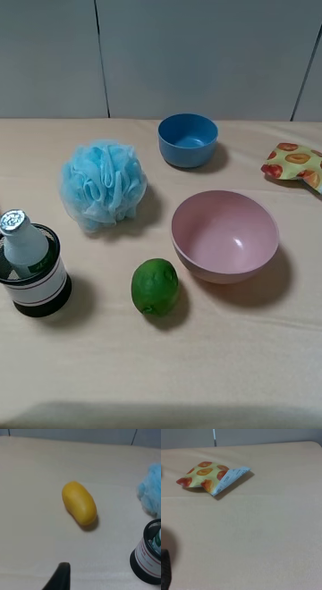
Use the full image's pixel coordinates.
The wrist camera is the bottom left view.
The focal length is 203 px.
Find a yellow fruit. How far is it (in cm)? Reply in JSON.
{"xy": [79, 503], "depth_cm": 42.5}
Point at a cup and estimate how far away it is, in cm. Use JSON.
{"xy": [156, 558], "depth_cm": 32.5}
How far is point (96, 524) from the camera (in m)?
0.458
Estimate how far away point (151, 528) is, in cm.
36.6
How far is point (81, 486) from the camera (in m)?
0.460
